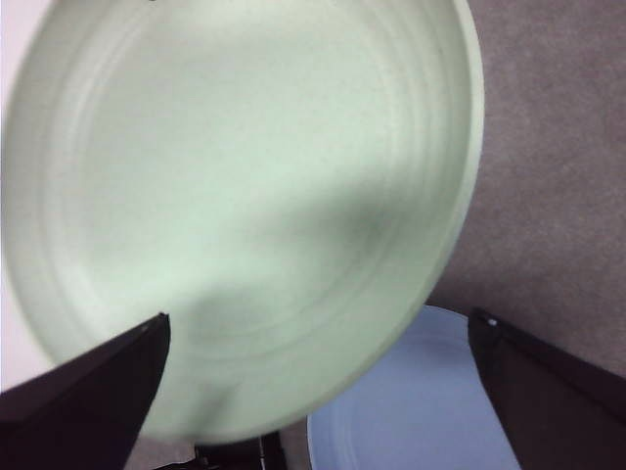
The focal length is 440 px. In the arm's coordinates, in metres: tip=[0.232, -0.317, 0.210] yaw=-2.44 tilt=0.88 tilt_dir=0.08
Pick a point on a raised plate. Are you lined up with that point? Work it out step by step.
Raised plate: at (235, 195)
Spot straight below the gripper: (378, 319)
Offset right in the picture ~ -0.066 m
Offset up in the picture ~ 0.052 m
Picture right, in the arm's axes = (cos(yaw), sin(yaw)) = (cos(-2.44), sin(-2.44)) = (-0.764, -0.645)
Picture up, in the arm's axes = (-sin(yaw), cos(yaw)) = (0.645, -0.764)
Move = offset right * picture right + offset up * picture up = -0.066 * (-0.764, -0.645) + 0.052 * (0.645, -0.764) = (0.084, 0.003) m
Target = tip + move = (0.232, -0.317) + (0.084, 0.003) = (0.316, -0.314) m
Length of the move = sqrt(0.084**2 + 0.003**2) = 0.084 m
Lined up (within 0.02 m)? 0.084 >= 0.02, so no
